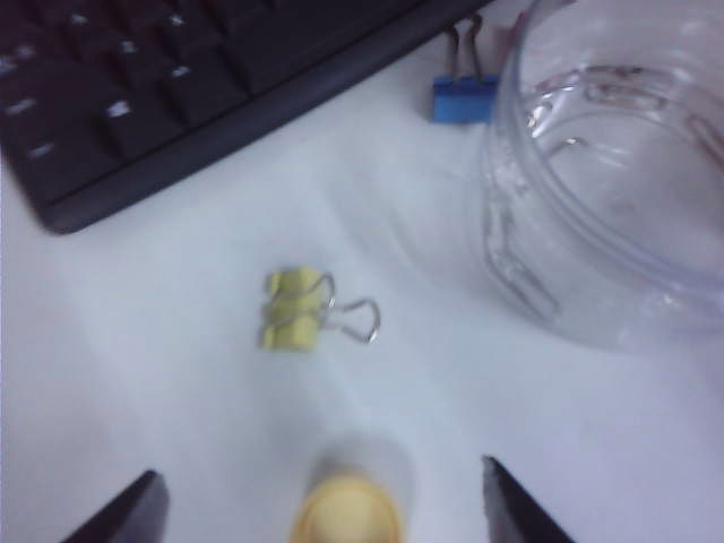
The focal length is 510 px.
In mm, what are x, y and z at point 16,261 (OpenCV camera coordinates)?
(-127, -4, 185)

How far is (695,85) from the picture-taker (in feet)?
0.625

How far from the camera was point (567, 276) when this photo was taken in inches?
5.59

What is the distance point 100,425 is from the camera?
0.544 ft

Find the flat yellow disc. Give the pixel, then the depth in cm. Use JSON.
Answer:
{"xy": [347, 516], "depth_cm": 15.1}

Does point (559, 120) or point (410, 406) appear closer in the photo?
point (410, 406)

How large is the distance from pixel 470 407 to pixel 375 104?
0.117 m

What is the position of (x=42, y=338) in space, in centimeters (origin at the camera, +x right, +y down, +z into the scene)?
(-11.2, 2.2, 17.6)

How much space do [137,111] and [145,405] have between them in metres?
0.098

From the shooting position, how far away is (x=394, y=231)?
181mm

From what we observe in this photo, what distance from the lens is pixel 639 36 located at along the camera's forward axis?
0.550 feet

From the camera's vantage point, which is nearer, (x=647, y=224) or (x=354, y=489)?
(x=354, y=489)

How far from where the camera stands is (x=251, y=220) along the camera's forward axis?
0.186 m

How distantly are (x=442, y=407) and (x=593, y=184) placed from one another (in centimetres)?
9.4

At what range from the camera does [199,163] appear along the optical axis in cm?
18.4

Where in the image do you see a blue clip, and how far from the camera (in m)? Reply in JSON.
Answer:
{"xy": [462, 97], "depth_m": 0.187}

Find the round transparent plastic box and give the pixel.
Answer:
(617, 181)

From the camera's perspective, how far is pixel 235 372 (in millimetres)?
169

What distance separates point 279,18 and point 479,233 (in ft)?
0.341
